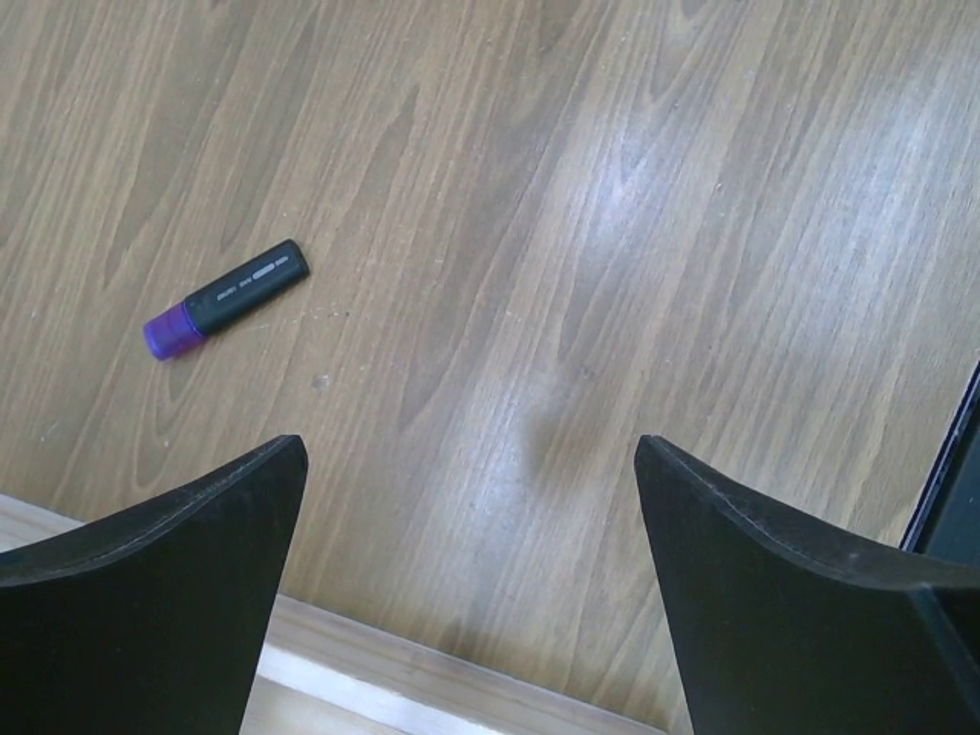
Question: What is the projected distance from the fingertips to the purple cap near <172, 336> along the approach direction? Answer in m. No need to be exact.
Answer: 0.16 m

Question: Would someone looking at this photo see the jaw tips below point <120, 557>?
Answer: no

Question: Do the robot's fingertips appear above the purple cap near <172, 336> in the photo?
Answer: no

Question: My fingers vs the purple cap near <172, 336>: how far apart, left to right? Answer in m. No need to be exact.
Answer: 0.18 m left

